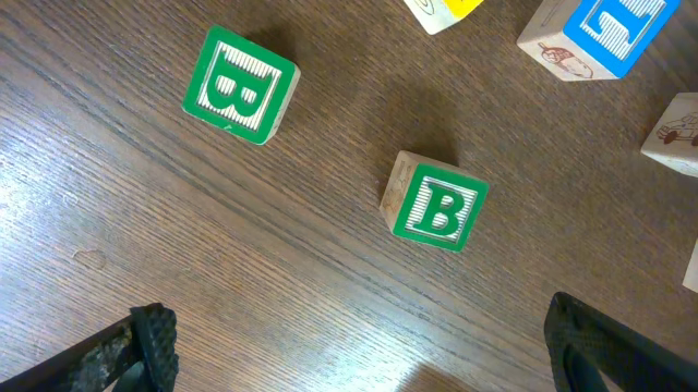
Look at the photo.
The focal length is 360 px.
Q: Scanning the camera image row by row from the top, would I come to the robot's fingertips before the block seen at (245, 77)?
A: no
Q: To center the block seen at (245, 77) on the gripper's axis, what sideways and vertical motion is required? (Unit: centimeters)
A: 3.4 to the left and 5.6 up
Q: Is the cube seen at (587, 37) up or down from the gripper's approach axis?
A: up
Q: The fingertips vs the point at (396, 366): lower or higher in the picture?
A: higher
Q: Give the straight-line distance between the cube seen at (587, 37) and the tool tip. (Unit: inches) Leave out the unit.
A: 4.9
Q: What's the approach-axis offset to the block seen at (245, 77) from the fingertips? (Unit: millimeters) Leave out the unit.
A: 52
